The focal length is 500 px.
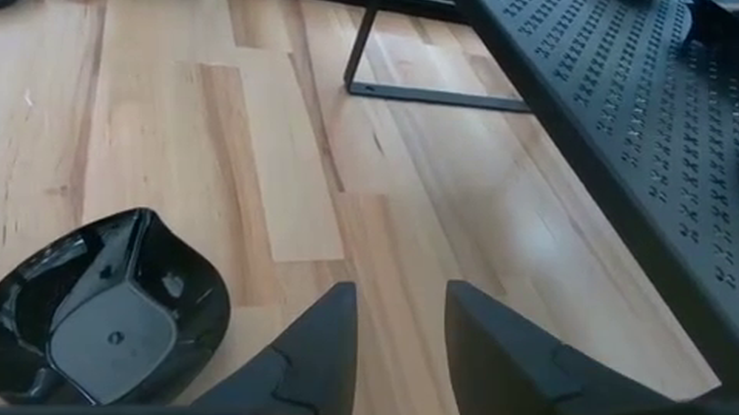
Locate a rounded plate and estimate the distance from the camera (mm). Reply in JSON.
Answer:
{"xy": [102, 313], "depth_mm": 215}

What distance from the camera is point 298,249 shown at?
275 mm

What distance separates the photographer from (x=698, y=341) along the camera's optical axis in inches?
5.37

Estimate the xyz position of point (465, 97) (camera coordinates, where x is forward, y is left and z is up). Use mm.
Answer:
(442, -84, 96)

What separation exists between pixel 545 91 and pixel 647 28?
14.3 centimetres

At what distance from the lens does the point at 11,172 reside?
24.9cm

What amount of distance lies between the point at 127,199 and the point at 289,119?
127 millimetres

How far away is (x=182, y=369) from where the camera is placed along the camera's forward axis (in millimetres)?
190

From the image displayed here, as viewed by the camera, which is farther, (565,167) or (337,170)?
(565,167)

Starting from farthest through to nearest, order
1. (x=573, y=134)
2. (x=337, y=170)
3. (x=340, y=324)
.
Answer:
1. (x=337, y=170)
2. (x=573, y=134)
3. (x=340, y=324)

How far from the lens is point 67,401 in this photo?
0.18 metres

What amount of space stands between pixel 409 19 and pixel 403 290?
339 mm

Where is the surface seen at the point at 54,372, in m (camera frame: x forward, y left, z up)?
(0.186, 0.120, -0.063)

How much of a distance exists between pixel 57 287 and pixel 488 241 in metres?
0.24

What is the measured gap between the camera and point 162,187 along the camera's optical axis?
274mm

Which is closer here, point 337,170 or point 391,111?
point 337,170

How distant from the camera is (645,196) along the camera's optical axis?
158 mm

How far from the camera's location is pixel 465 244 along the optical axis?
1.049 ft
